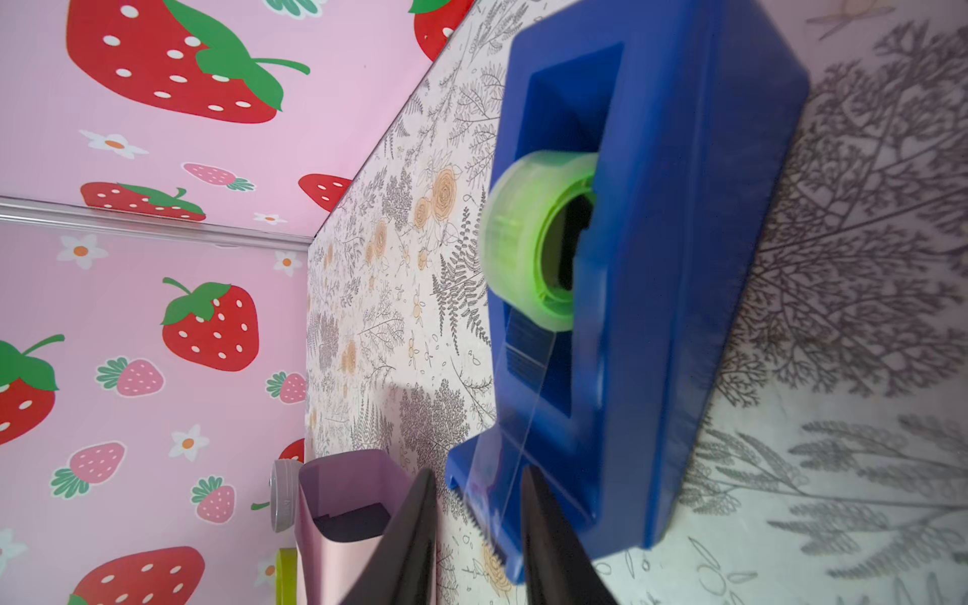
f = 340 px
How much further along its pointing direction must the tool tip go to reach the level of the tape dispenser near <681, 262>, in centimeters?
1.5
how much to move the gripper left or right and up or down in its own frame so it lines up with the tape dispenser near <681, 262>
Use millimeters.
right: 50, up: 57
